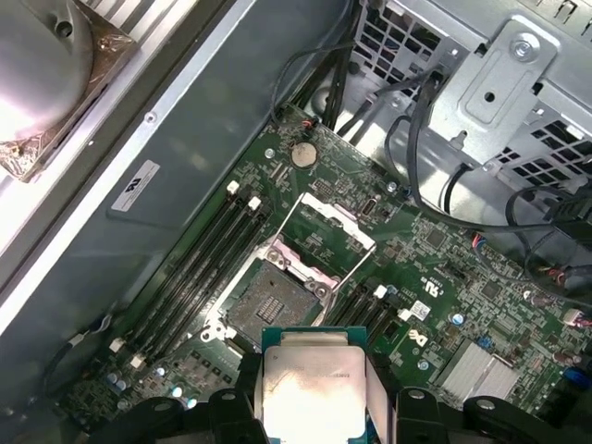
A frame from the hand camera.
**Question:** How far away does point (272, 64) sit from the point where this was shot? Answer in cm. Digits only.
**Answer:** 23.7

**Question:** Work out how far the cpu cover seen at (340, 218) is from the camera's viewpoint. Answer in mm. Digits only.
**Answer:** 291

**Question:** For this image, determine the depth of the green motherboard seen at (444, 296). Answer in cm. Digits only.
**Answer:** 28.6

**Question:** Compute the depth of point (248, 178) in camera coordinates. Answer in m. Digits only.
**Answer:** 0.295

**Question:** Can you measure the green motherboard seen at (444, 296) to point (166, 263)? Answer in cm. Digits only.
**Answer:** 22.0

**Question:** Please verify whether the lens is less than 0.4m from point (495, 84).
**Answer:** yes

